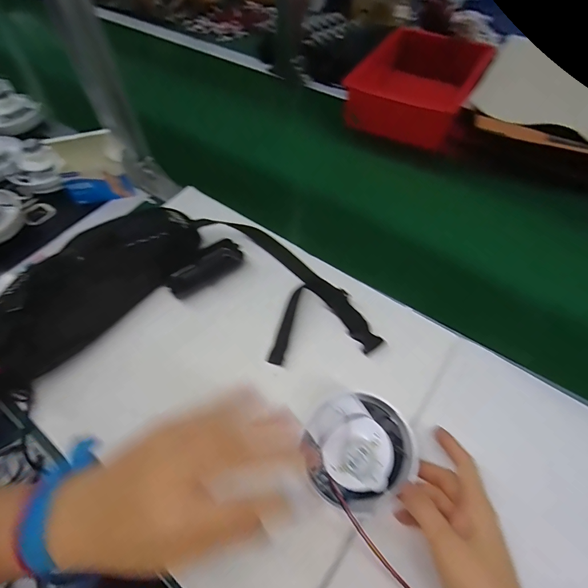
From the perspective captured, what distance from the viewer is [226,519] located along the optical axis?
21.3 centimetres

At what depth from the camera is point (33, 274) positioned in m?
0.465

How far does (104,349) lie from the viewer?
0.449 metres

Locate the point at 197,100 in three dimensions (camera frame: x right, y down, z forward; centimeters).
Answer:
(-25.6, -51.4, 95.3)

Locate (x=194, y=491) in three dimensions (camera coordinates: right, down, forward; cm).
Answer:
(-5.8, 11.5, 20.8)

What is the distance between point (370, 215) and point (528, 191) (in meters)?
0.316

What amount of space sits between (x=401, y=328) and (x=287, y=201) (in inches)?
29.13

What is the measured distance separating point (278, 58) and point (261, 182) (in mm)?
330

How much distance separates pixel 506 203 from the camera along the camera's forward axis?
748 millimetres

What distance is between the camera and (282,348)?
43.9cm

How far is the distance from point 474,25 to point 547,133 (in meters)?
0.308

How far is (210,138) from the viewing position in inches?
38.74

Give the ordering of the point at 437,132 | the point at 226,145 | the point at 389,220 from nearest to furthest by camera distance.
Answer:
the point at 437,132, the point at 389,220, the point at 226,145

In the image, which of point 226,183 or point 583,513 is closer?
point 583,513

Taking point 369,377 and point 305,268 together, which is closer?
point 369,377

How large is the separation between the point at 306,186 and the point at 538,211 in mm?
587

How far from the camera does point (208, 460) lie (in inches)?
8.69

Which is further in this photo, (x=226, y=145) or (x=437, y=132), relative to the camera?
(x=226, y=145)

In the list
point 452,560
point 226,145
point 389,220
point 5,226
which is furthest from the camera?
point 226,145

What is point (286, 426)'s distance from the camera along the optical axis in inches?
9.05

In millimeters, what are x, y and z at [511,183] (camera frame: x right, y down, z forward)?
(446, -226, 734)

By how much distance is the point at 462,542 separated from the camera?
28.0cm

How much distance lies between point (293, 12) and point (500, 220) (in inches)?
24.37
